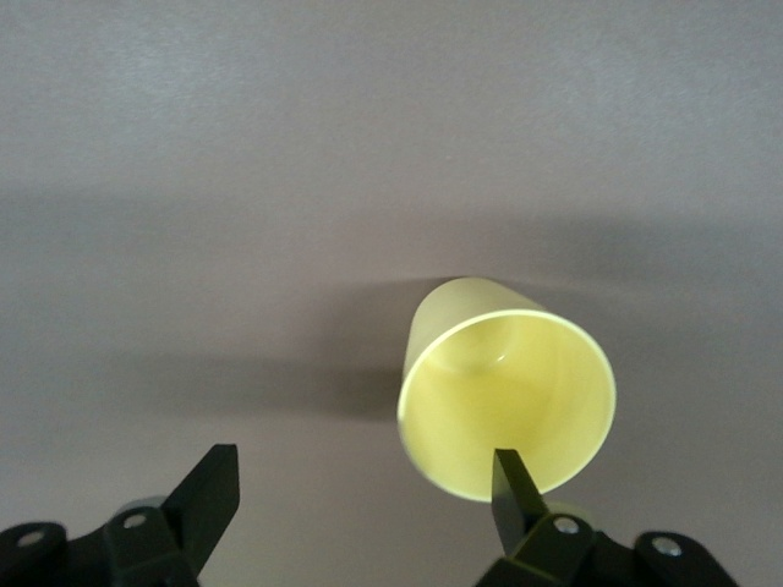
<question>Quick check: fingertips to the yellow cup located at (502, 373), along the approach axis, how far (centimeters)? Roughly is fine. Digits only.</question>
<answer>7</answer>
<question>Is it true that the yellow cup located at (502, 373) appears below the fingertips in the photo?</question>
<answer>no</answer>
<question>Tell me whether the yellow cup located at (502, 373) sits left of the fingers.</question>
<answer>no</answer>
